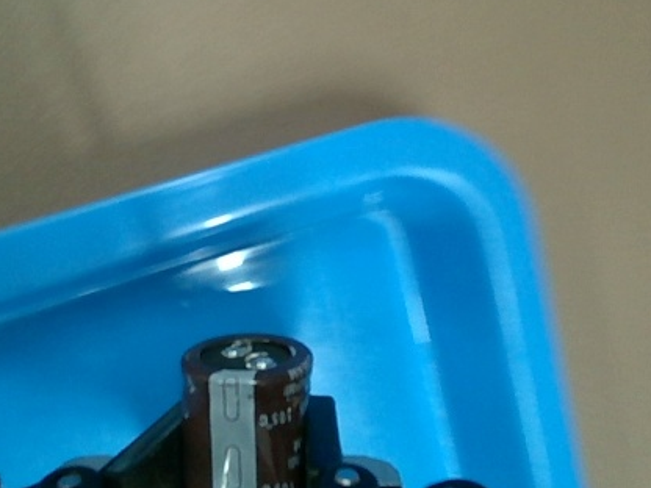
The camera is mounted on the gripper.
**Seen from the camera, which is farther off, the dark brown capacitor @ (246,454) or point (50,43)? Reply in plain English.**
Point (50,43) is further.

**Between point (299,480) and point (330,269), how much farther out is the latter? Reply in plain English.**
It's 0.046 metres farther away.

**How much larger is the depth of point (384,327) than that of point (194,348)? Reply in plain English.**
Roughly 0.049 metres farther from the camera.

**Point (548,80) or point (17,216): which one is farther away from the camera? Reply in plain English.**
I'd go with point (548,80).

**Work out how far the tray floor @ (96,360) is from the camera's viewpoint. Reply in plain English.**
It's about 0.157 metres away.

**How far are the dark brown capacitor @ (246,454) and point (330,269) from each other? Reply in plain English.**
They're about 0.065 metres apart.

